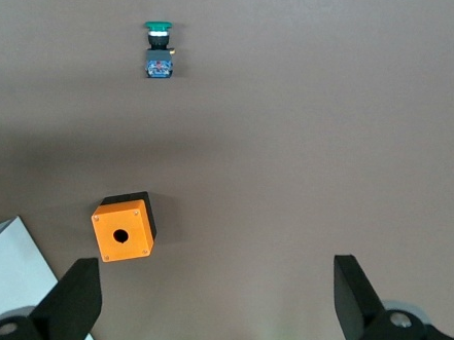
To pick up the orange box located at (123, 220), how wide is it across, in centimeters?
8.7 centimeters.
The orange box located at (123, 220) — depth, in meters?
0.579 meters.
